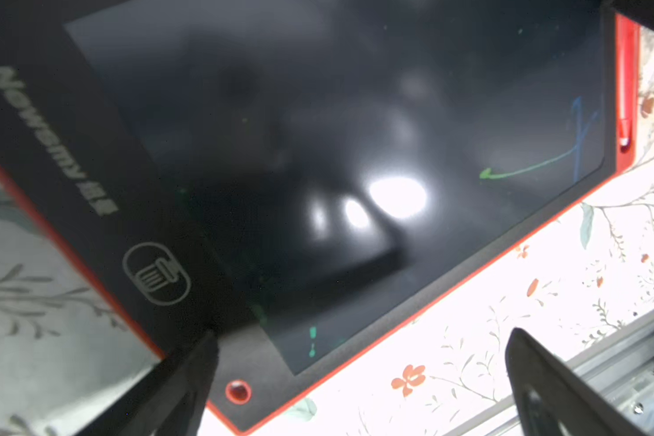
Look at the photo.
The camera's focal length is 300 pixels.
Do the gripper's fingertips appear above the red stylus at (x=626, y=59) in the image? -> no
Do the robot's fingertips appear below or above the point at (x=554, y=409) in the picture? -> above
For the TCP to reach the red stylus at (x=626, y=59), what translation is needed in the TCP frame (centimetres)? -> 12.5 centimeters right / 7.0 centimeters up / 8.3 centimeters forward
